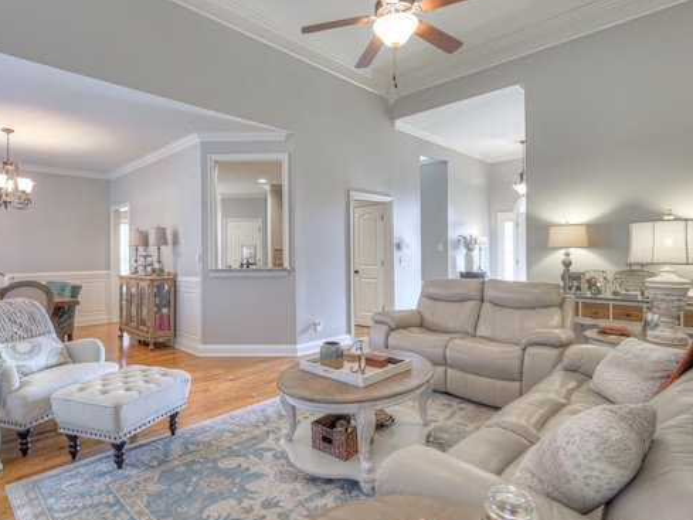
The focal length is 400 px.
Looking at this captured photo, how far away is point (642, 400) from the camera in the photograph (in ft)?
6.68

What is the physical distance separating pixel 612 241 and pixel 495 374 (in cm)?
231

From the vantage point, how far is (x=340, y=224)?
17.6 feet

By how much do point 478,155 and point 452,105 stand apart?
2952 mm

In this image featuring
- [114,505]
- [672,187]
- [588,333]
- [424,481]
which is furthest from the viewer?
[672,187]

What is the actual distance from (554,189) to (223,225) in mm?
6725

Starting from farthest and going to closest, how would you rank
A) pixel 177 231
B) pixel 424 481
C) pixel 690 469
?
pixel 177 231, pixel 424 481, pixel 690 469

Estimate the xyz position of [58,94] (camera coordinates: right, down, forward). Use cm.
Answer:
(-261, -150, 335)

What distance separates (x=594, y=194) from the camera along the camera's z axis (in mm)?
4513

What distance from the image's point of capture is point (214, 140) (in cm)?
469

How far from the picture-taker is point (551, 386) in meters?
2.45

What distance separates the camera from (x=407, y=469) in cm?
126

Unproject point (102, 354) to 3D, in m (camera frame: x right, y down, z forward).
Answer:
(-1.92, 0.74, 2.98)

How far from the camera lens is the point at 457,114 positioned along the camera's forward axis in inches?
238

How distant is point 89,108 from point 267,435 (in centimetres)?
352

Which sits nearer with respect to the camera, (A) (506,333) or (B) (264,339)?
(A) (506,333)

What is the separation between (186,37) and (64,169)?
4236 mm

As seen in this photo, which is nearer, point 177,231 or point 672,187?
point 672,187

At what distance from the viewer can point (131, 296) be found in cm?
539

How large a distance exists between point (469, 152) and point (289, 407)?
22.7 feet

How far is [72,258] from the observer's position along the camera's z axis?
6.54 meters

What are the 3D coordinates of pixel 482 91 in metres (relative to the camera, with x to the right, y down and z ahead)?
(1.69, -2.13, 5.20)

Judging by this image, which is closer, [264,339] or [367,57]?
[367,57]
